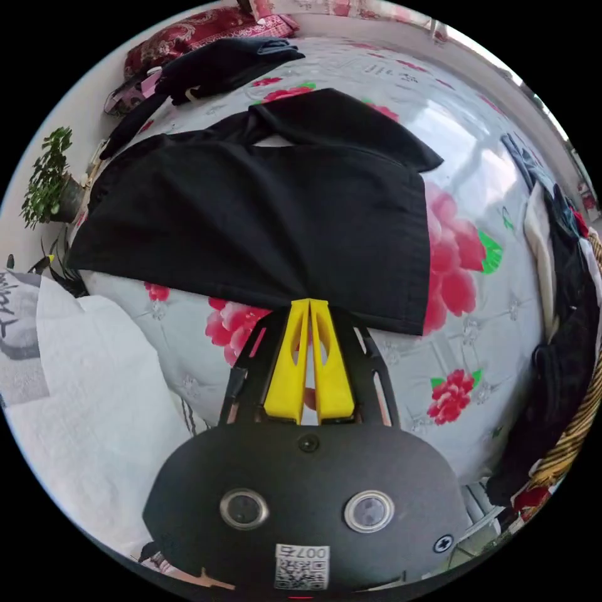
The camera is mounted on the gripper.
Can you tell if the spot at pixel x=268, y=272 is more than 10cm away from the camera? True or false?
true
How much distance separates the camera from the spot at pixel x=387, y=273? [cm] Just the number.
16.4
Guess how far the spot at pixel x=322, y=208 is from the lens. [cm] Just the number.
17.3
